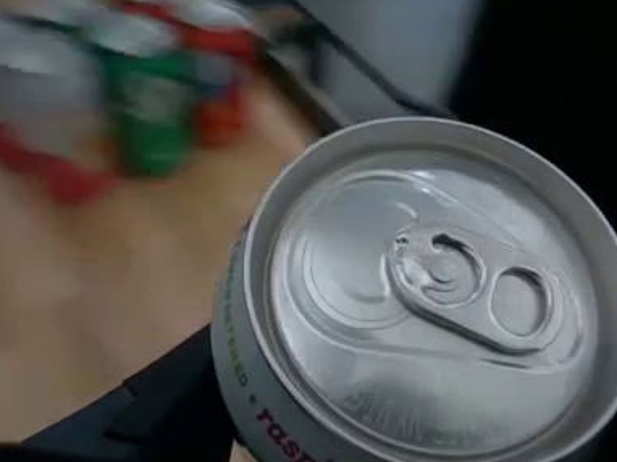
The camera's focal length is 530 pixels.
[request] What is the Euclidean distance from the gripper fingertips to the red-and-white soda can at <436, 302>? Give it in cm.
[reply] About 4cm.
